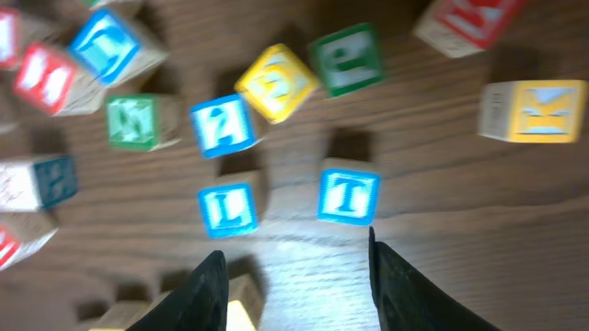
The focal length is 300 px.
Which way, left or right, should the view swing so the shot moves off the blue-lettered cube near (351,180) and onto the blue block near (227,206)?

left

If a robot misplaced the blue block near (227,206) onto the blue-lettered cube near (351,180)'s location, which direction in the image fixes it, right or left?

left

